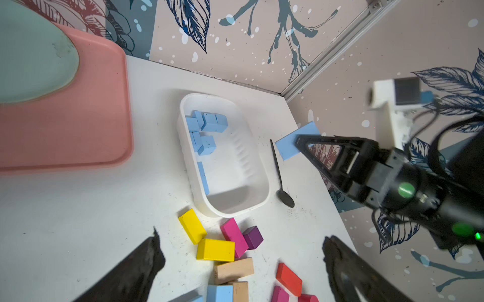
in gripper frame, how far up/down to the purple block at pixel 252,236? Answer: 203 mm down.
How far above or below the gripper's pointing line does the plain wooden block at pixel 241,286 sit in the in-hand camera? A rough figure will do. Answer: 223 mm down.
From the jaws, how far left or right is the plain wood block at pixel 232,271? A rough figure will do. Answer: 14 mm to the left.
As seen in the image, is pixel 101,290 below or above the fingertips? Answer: Below.
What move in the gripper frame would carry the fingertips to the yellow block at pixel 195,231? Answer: 76 mm to the left, then 160 mm down, then 134 mm forward.
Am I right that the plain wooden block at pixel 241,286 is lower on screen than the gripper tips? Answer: Yes.
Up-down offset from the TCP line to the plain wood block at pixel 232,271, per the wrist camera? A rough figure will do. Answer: 220 mm down.
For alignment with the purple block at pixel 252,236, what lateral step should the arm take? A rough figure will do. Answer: 23 mm to the right.
